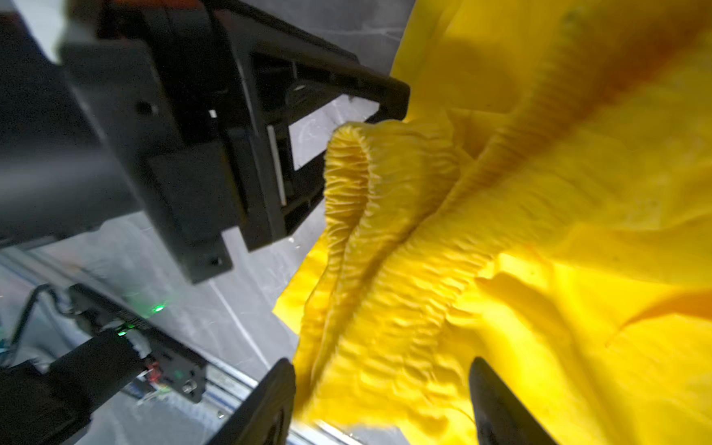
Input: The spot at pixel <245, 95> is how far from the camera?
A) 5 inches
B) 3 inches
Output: B)
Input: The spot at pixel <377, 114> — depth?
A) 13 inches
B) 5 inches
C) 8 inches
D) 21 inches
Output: B)
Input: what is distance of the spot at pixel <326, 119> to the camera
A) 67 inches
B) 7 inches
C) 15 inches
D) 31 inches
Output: B)
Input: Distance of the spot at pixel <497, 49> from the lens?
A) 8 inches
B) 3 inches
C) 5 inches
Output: C)
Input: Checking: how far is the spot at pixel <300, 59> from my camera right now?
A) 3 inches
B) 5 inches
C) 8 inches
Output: A)
